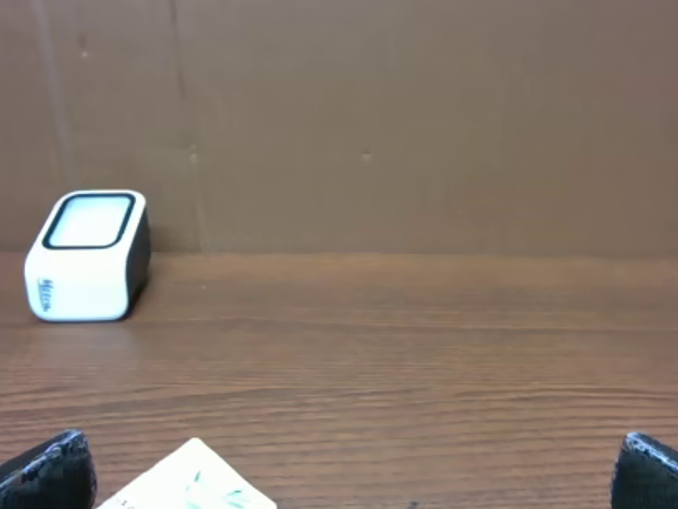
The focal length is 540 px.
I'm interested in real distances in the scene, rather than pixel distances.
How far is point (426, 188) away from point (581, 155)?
174 mm

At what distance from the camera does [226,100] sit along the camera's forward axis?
58.2 cm

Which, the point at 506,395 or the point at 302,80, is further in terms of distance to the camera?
the point at 302,80

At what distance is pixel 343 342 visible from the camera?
1.522 feet

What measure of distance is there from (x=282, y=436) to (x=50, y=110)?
0.458 meters

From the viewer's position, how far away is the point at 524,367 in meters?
0.429

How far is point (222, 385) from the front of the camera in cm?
41.1

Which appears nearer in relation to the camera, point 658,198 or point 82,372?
point 82,372

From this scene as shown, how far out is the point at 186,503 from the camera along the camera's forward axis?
28.2 cm

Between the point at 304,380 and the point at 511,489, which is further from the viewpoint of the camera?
the point at 304,380

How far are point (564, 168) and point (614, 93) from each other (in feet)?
0.297

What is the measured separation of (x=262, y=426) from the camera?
36.8cm

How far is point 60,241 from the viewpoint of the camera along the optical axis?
49.6cm

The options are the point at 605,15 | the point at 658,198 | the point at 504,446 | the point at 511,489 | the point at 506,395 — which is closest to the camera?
the point at 511,489

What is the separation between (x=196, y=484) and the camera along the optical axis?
29.5 cm

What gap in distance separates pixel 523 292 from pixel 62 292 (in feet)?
1.444

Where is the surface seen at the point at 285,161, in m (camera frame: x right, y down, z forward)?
(-0.059, -0.104, 0.608)

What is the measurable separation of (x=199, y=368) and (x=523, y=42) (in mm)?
445

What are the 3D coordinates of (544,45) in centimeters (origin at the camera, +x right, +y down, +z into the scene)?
(21.1, -21.4, 54.9)

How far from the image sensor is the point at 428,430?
36.5 cm

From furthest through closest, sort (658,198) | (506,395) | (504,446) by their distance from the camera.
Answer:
(658,198) → (506,395) → (504,446)

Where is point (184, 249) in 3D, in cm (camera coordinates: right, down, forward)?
(-18.5, -0.6, 65.4)

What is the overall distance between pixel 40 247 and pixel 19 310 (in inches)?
3.01
